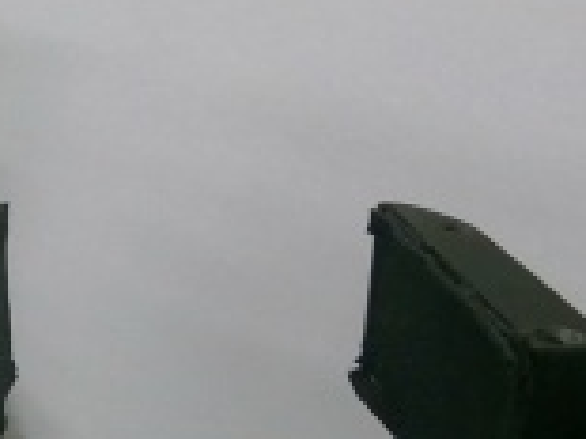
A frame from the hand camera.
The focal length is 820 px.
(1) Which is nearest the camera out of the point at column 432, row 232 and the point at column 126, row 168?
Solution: The point at column 432, row 232 is closest.
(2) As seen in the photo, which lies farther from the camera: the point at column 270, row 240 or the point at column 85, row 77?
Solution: The point at column 85, row 77, I'd say.
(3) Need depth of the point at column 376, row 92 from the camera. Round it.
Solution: Roughly 9 in.
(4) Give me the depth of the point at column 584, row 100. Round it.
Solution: The point at column 584, row 100 sits about 9 in away.
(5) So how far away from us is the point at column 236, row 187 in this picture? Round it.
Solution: Approximately 8 in.
